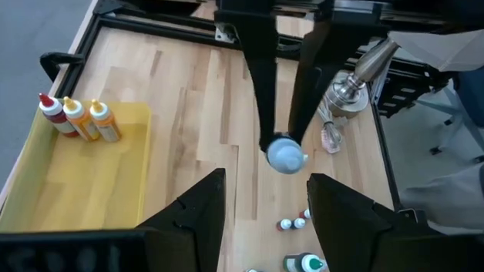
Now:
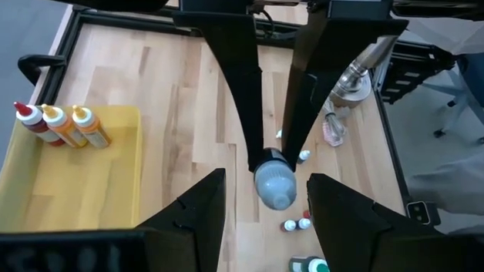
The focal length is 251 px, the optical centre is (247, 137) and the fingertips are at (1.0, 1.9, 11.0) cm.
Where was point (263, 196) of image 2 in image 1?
[275, 164]
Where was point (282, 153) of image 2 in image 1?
[290, 135]
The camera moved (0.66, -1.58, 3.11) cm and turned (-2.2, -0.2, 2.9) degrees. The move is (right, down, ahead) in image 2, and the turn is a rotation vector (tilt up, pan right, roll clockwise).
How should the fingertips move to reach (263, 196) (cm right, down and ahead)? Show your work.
Same point in image 1: (275, 164)
Lens distortion: small
With the camera's turn undone = (275, 164) rotated by (2.2, 0.2, -2.9) degrees = (277, 153)
Disparity in y = 153 - 196 = -43 px
Pixels from centre = 153 - 137 = 16 px
Depth = (focal length × move down - pixels from centre × move ahead) / disparity = (251 × (-1.58) - 16 × 3.11) / (-43) = (-396.58 - 49.76) / (-43) = -446.34 / (-43) = 10.4 cm
Right of the camera = (x - centre x) × depth / focal length = (263 - 247) × 10.4 / 251 = 0.7 cm
Down from the camera = (y - centre y) × depth / focal length = (196 - 137) × 10.4 / 251 = 2.4 cm
From the fingertips = (right, down, depth) - fingertips = (0.7, 2.4, 10.4) - (1.0, 1.9, 11.0) = (-0.3, 0.5, -0.6) cm
Is that point where the fingertips would close? yes
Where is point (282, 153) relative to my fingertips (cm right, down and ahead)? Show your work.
Same point in image 1: (290, 135)
Lens distortion: small
With the camera's turn undone = (290, 135) rotated by (2.2, 0.2, -2.9) degrees = (291, 123)
Disparity in y = 123 - 153 = -30 px
Pixels from centre = 123 - 137 = -14 px
Depth = (focal length × move down - pixels from centre × move ahead) / disparity = (251 × (-1.58) - (-14) × 3.11) / (-30) = (-396.58 - (-43.54)) / (-30) = -353.04 / (-30) = 11.8 cm
Right of the camera = (x - centre x) × depth / focal length = (282 - 247) × 11.8 / 251 = 1.6 cm
Down from the camera = (y - centre y) × depth / focal length = (153 - 137) × 11.8 / 251 = 0.8 cm
From the fingertips = (right, down, depth) - fingertips = (1.6, 0.8, 11.8) - (1.0, 1.9, 11.0) = (0.6, -1.1, 0.8) cm
Is that point where the fingertips would close? maybe
